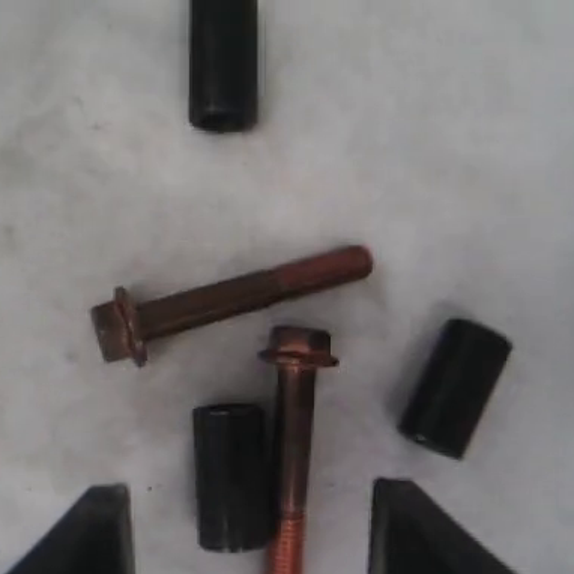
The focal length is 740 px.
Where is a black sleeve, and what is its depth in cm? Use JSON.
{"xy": [232, 477], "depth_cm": 18.9}
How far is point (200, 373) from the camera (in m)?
0.204
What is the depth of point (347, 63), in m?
0.225
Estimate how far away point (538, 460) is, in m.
0.227
